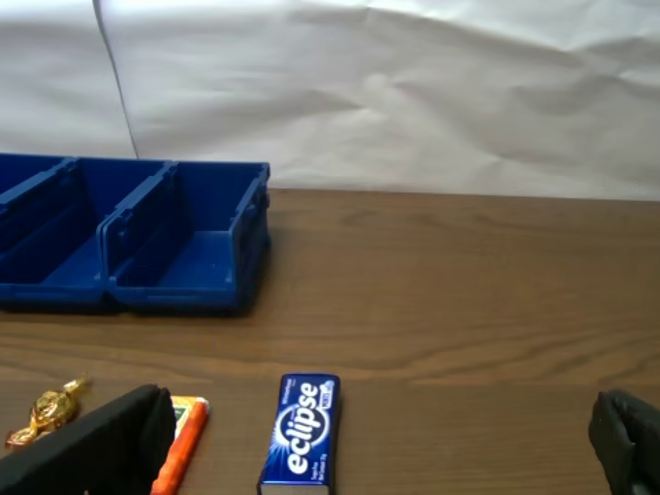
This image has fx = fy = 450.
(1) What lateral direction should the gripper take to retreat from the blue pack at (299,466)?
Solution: right
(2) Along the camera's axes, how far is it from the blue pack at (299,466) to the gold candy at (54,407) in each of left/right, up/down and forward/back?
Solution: left: 15.8 cm, up: 1.8 cm, forward: 3.7 cm
